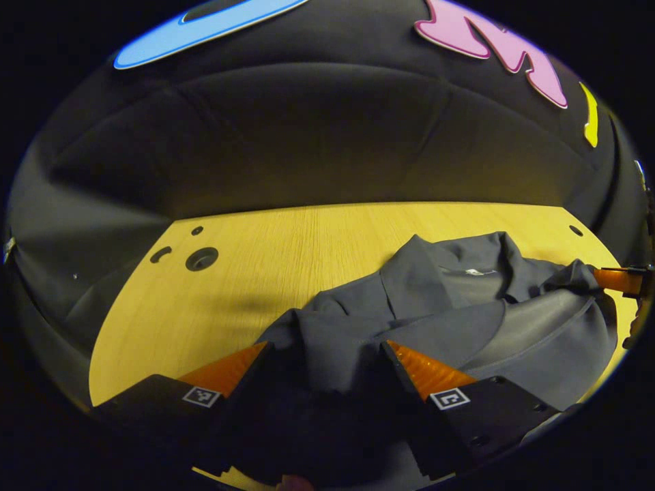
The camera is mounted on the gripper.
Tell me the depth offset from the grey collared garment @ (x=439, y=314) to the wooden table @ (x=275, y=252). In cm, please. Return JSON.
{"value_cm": 9.5}
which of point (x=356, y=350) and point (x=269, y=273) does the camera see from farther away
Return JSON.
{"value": "point (x=269, y=273)"}
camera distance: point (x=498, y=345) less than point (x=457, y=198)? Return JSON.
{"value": true}
